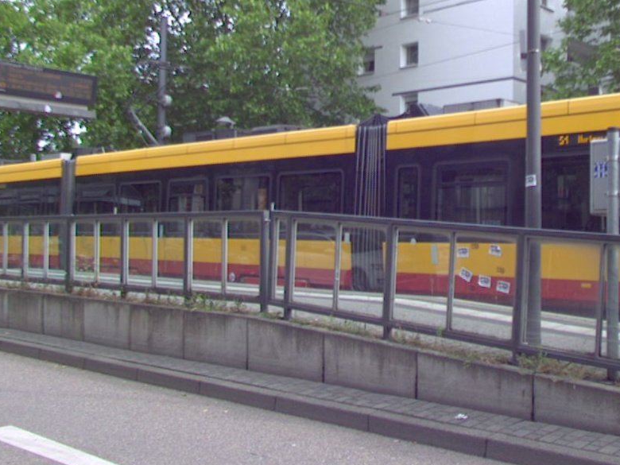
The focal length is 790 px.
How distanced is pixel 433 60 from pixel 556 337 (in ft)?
124

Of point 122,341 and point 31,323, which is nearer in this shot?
point 122,341

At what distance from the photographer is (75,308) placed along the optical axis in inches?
378

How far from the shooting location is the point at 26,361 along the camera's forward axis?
9.34 meters

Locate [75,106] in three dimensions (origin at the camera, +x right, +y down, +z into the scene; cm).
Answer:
(-367, -193, 1290)

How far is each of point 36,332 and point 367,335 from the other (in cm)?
542

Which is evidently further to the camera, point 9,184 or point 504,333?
point 9,184

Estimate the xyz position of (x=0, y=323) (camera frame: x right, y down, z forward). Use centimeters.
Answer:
(-410, 119, 1102)

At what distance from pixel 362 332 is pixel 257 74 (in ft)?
101

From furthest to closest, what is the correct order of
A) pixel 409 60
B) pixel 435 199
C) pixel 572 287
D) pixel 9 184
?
pixel 409 60 → pixel 9 184 → pixel 435 199 → pixel 572 287

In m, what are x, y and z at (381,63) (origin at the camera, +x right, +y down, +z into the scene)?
(4.09, -9.31, 44.71)

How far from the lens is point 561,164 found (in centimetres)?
1374

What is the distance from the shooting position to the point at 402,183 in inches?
536

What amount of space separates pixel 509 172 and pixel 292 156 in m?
5.01

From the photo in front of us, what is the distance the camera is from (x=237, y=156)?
16955 millimetres

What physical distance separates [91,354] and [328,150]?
730 centimetres

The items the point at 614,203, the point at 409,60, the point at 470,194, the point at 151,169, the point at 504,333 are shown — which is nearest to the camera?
the point at 614,203

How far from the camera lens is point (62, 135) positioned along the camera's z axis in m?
43.9

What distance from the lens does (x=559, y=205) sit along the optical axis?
1432 cm

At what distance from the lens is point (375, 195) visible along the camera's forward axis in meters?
14.1

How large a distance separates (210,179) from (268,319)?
36.1 ft

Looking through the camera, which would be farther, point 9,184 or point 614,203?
point 9,184

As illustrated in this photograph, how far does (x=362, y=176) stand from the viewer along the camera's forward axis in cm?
1447
